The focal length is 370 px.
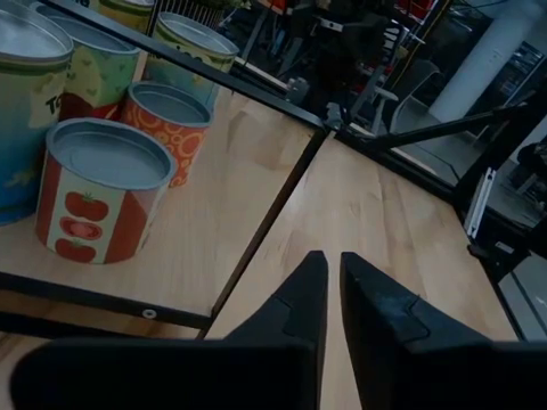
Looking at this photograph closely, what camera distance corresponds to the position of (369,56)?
0.511 m

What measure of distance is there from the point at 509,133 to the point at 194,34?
0.644 meters

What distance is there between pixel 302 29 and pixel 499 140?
0.456m

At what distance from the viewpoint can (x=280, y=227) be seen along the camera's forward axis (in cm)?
41.4

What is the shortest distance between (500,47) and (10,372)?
5.355 m

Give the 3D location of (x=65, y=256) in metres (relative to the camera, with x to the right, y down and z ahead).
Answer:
(-0.113, 0.029, 0.211)

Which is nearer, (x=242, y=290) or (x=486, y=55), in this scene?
(x=242, y=290)

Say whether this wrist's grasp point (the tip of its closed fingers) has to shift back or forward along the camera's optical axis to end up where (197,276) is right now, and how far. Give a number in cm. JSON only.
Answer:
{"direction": "forward", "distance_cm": 13.6}

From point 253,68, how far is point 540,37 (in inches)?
191.54

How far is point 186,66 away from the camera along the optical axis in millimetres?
132

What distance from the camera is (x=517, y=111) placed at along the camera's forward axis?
660 millimetres

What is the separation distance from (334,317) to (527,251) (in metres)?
0.734

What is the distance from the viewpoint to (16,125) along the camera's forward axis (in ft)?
0.597

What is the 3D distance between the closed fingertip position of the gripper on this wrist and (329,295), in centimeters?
26.5

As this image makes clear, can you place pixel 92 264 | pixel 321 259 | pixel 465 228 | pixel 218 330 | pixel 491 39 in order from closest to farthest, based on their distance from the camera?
pixel 321 259 < pixel 92 264 < pixel 218 330 < pixel 465 228 < pixel 491 39

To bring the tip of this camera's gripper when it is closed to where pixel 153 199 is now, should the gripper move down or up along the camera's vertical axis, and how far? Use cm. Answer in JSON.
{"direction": "up", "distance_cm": 2.3}

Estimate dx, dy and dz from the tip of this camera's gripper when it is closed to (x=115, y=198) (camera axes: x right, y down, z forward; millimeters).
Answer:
(-98, -23, 83)

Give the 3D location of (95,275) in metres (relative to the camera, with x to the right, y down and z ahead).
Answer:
(-0.099, 0.039, 0.215)

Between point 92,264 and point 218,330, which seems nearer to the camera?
point 92,264

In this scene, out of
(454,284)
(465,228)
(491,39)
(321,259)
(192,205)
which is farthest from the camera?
(491,39)

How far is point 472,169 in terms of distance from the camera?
0.745 m

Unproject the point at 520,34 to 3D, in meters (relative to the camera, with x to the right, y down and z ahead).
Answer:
(2.940, -2.033, 4.135)

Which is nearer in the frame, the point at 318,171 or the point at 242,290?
the point at 242,290

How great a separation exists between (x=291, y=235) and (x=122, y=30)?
30.5 centimetres

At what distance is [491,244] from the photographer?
768mm

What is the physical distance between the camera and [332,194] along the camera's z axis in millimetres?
540

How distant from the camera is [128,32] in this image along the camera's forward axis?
131mm
